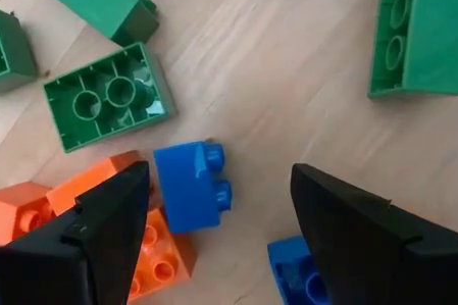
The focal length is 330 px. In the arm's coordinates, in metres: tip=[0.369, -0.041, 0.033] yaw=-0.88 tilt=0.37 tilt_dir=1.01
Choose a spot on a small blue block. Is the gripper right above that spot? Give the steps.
Small blue block: pixel (191, 187)
Going straight down, the gripper lands at: (221, 171)
Gap right in the image ≈ -0.012 m
Gap up in the image ≈ -0.005 m
Image right, in the arm's axes = (cos(yaw), sin(yaw)) = (cos(-0.88), sin(-0.88)) = (0.637, -0.771)
Image up, in the arm's axes = (-sin(yaw), cos(yaw)) = (0.771, 0.637)
Move = gap right · image right + gap up · image up = -0.012 · (0.637, -0.771) + (-0.005) · (0.771, 0.637) = (-0.011, 0.006) m
Goal = tip + move = (0.369, -0.041) + (-0.011, 0.006) = (0.358, -0.035) m
Length of the move = √((-0.011)² + 0.006²) = 0.013 m
Lined up (within 0.02 m)? 0.013 < 0.02, so yes
